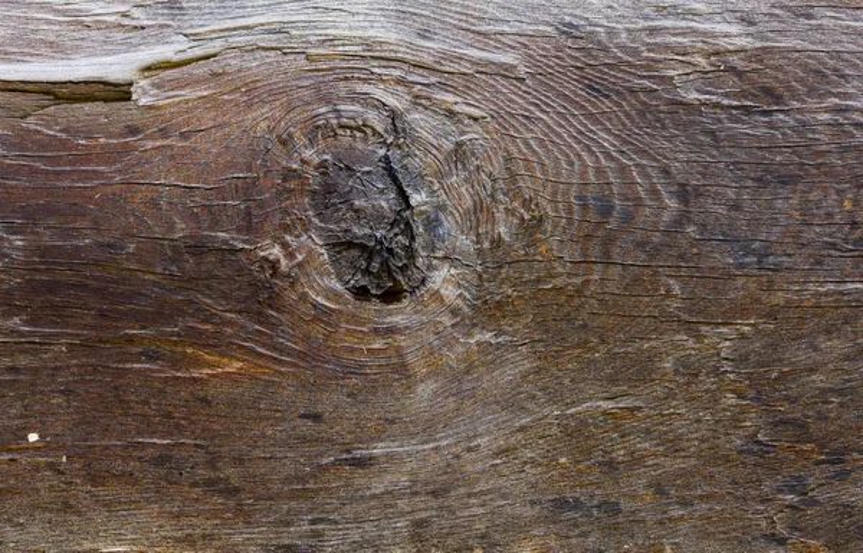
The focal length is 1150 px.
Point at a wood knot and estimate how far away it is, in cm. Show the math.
Position in the image: (371, 218)
Opposite edges: (351, 137), (393, 301)
Size in pixels = √((393 - 351)² + (301 - 137)²) = 169 px
Physical size ≈ 5.5 cm
Depth = focal length × physical size / size in pixels = 1150 × 5.5 / 169 = 37.4 cm
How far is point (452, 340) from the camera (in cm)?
38.0
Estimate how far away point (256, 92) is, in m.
0.374
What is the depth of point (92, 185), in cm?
36.9
